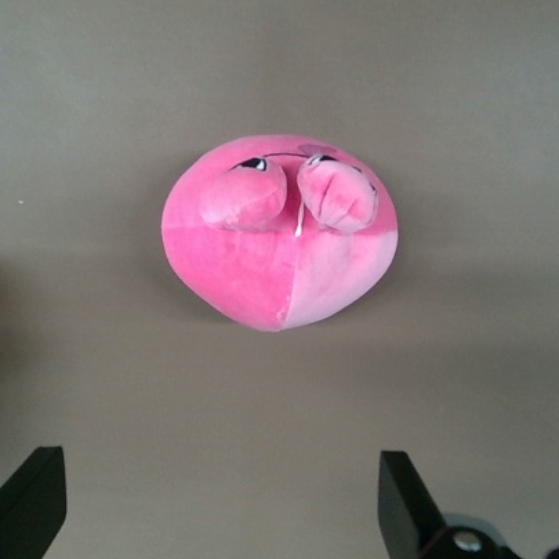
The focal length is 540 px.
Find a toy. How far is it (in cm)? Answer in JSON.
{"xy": [322, 250], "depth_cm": 36.4}
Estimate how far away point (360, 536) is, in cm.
56.1
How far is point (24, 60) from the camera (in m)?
0.48
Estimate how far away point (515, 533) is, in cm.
55.7
